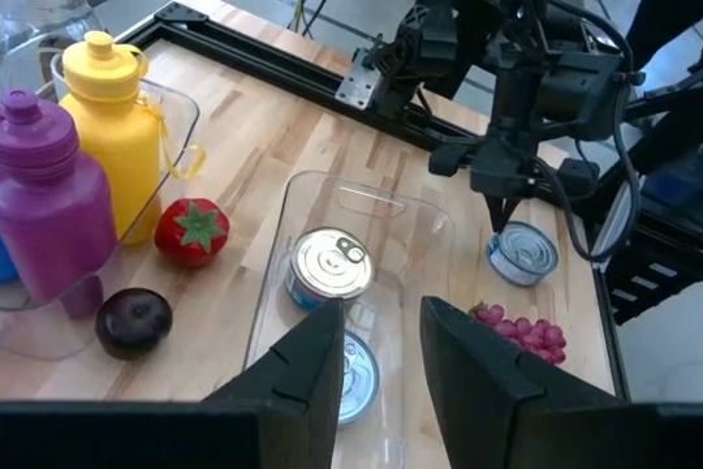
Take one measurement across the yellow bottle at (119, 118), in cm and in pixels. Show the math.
Real span: about 12.9 cm
Edges: (85, 40), (152, 193)
Span in the image = sqrt((152 - 85)^2 + (193 - 40)^2) = 167 px
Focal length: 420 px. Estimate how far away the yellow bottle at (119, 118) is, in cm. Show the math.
Depth = focal length * real span / span in the image = 420 * 12.9 / 167 = 32.4 cm
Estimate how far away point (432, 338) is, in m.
0.095
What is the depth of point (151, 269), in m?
0.406
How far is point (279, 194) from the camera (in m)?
0.518
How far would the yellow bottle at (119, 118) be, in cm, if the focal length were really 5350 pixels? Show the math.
Depth = focal length * real span / span in the image = 5350 * 12.9 / 167 = 413.3 cm
